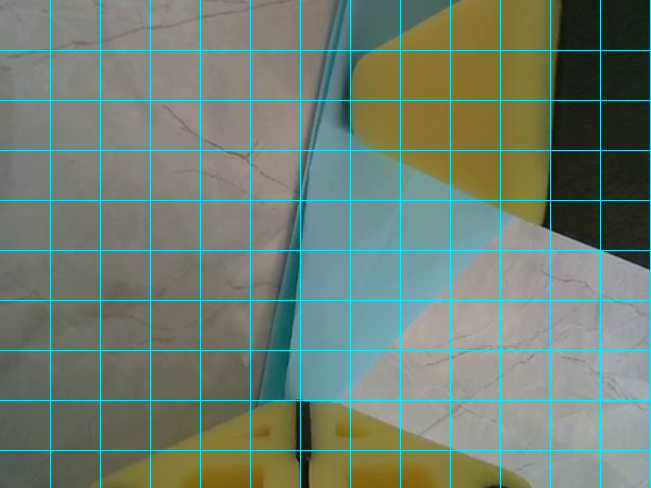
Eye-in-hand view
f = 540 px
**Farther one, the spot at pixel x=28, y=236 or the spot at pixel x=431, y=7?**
The spot at pixel x=431, y=7.

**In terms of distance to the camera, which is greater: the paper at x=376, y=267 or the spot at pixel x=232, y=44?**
The paper at x=376, y=267.

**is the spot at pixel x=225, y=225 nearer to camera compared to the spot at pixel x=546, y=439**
Yes.

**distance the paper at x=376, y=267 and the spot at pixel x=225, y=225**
3.7 cm.

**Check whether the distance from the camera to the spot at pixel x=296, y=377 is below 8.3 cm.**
No.

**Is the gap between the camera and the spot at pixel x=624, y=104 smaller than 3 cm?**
No.

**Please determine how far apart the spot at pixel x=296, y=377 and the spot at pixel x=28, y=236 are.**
5.5 cm.

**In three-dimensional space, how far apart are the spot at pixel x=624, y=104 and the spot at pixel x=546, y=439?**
13.7 cm.

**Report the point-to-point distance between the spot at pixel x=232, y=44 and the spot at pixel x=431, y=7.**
4.9 cm.

